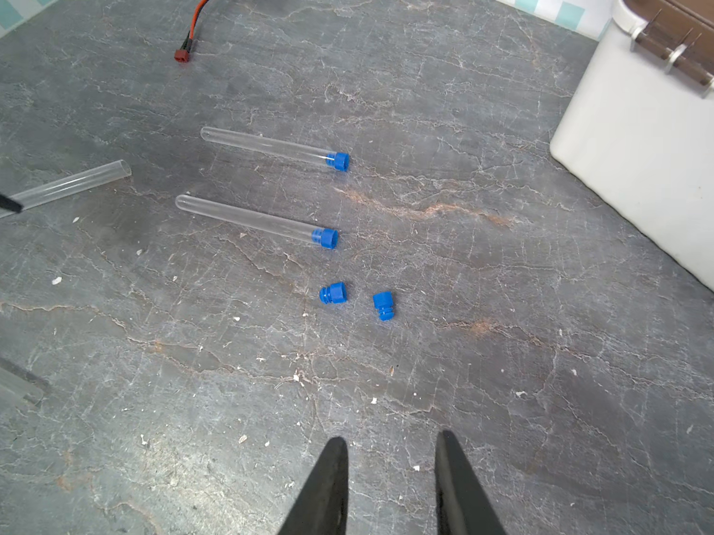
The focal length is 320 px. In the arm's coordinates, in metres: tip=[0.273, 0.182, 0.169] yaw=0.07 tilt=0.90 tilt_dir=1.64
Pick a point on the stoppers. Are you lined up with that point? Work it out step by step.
Stoppers: at (333, 292)
Going straight down, the gripper lands at: (390, 448)
Gap right in the picture ≈ -0.047 m
Gap up in the picture ≈ 0.110 m
Picture right, in the arm's axes = (cos(yaw), sin(yaw)) = (cos(0.07), sin(0.07)) = (0.998, 0.070)
Picture up, in the arm's axes = (-sin(yaw), cos(yaw)) = (-0.070, 0.998)
Move = gap right · picture right + gap up · picture up = -0.047 · (0.998, 0.070) + 0.110 · (-0.070, 0.998) = (-0.055, 0.106) m
Goal = tip + move = (0.273, 0.182) + (-0.055, 0.106) = (0.218, 0.288) m
Distance to move = √((-0.055)² + 0.106²) = 0.119 m
Lined up (within 0.02 m)? 0.119 ≥ 0.02, so no
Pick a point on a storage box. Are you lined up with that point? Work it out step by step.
Storage box: at (681, 163)
Going straight down, the gripper lands at: (390, 448)
Gap right in the picture ≈ 0.214 m
Gap up in the picture ≈ 0.178 m
Picture right, in the arm's axes = (cos(yaw), sin(yaw)) = (cos(0.07), sin(0.07)) = (0.998, 0.070)
Picture up, in the arm's axes = (-sin(yaw), cos(yaw)) = (-0.070, 0.998)
Move = gap right · picture right + gap up · picture up = 0.214 · (0.998, 0.070) + 0.178 · (-0.070, 0.998) = (0.201, 0.193) m
Goal = tip + move = (0.273, 0.182) + (0.201, 0.193) = (0.474, 0.375) m
Distance to move = √(0.201² + 0.193²) = 0.279 m
Lined up (within 0.02 m)? 0.279 ≥ 0.02, so no
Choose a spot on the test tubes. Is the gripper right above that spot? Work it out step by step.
Test tubes: at (252, 219)
Going straight down, the gripper lands at: (390, 448)
Gap right in the picture ≈ -0.133 m
Gap up in the picture ≈ 0.185 m
Picture right, in the arm's axes = (cos(yaw), sin(yaw)) = (cos(0.07), sin(0.07)) = (0.998, 0.070)
Picture up, in the arm's axes = (-sin(yaw), cos(yaw)) = (-0.070, 0.998)
Move = gap right · picture right + gap up · picture up = -0.133 · (0.998, 0.070) + 0.185 · (-0.070, 0.998) = (-0.146, 0.175) m
Goal = tip + move = (0.273, 0.182) + (-0.146, 0.175) = (0.127, 0.357) m
Distance to move = √((-0.146)² + 0.175²) = 0.228 m
Lined up (within 0.02 m)? 0.228 ≥ 0.02, so no
